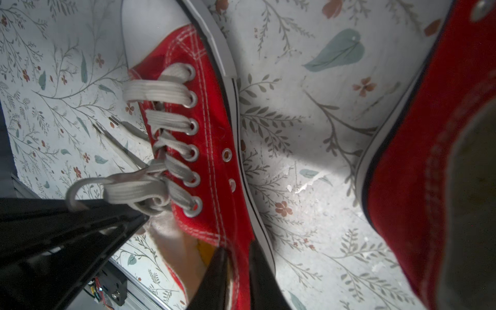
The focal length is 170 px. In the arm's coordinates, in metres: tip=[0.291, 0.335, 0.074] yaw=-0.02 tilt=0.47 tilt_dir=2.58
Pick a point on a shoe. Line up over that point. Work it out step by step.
Shoe: at (426, 178)
Spot straight below the gripper: (241, 251)
Gap right in the image ≈ 0.068 m
Gap up in the image ≈ 0.049 m
Image right, in the arm's axes = (cos(yaw), sin(yaw)) = (cos(-0.02), sin(-0.02)) = (1.000, -0.020)
Image up, in the arm's axes = (-sin(yaw), cos(yaw)) = (0.020, 1.000)
Move = gap right × image right + gap up × image up = 0.068 × (1.000, -0.020) + 0.049 × (0.020, 1.000) = (0.069, 0.048) m
Goal = tip + move = (0.291, 0.335) + (0.069, 0.048) = (0.360, 0.383) m
Distance to move = √(0.069² + 0.048²) = 0.084 m
Lined up before the move (within 0.02 m)? 0.084 ≥ 0.02, so no
